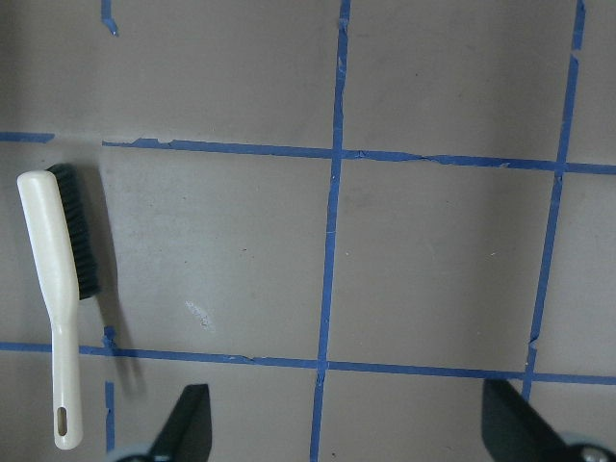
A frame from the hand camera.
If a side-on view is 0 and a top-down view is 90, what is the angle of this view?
approx. 80°
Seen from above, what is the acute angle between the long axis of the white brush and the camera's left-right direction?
approx. 84°
